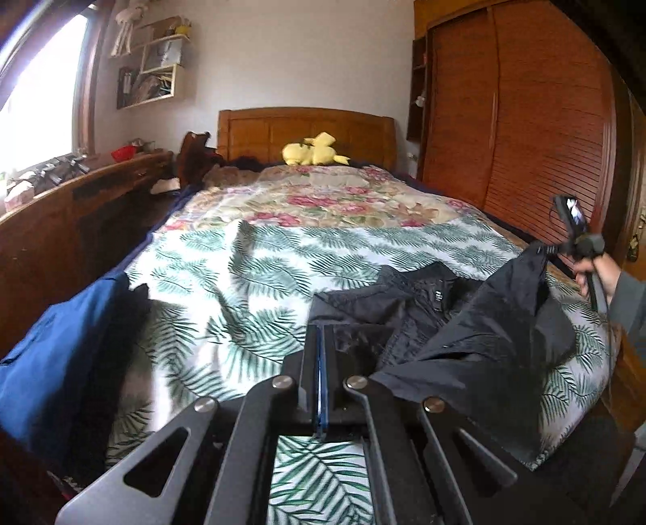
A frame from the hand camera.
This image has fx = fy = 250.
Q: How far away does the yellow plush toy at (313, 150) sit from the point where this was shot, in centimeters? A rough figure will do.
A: Roughly 165 centimeters from the viewpoint.
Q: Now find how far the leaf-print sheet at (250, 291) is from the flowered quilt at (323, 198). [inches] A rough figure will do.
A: It's about 32 inches.
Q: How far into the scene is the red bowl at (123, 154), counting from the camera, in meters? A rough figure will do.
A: Roughly 1.19 meters from the viewpoint.
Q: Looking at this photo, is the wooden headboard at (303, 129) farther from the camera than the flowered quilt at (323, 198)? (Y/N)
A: Y
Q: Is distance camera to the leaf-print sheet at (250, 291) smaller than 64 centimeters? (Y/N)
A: Y
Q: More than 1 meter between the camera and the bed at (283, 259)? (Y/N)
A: N
